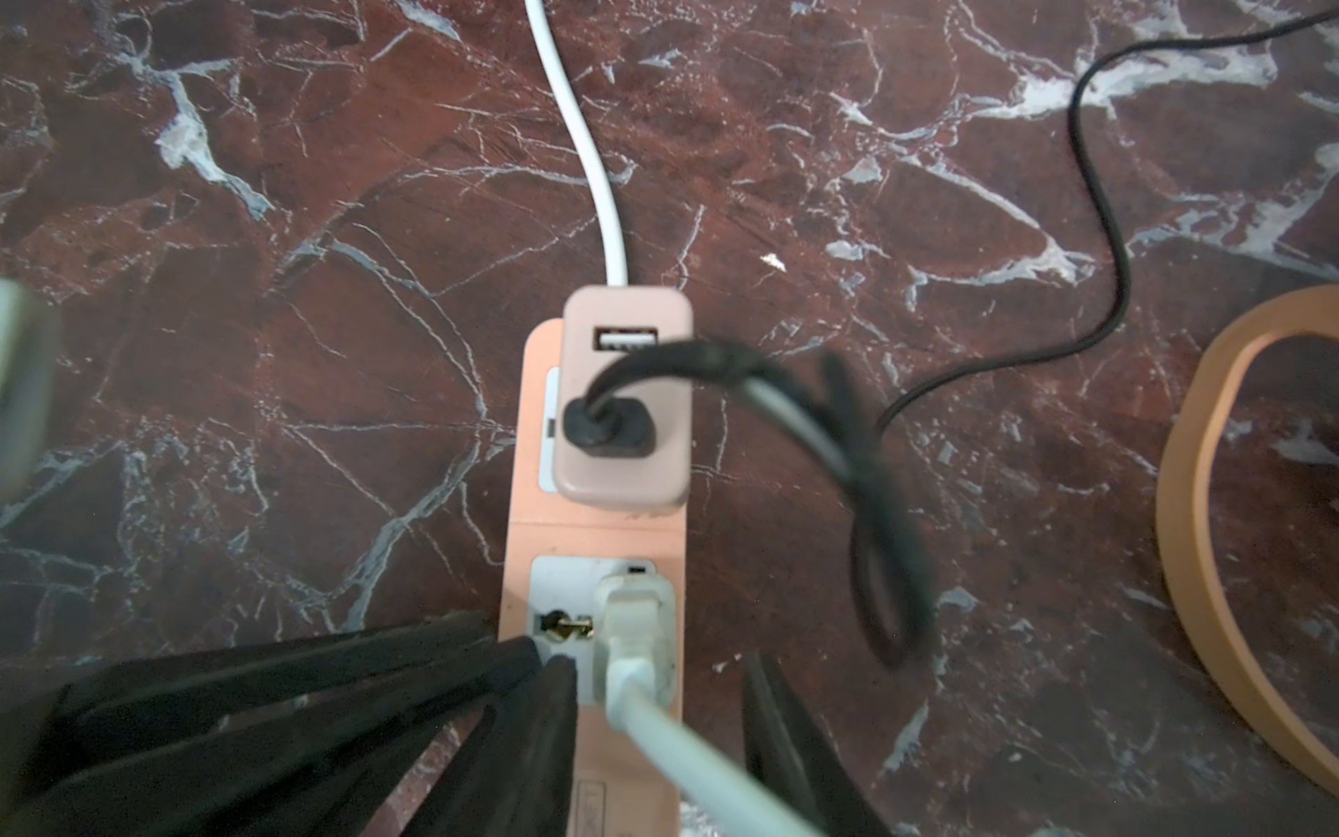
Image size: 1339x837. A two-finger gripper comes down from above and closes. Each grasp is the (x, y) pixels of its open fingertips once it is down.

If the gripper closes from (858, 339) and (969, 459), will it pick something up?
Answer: Yes

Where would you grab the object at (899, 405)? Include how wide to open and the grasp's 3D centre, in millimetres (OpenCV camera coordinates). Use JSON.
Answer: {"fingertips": [[892, 360], [941, 430]], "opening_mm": 26, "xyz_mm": [86, -6, 158]}

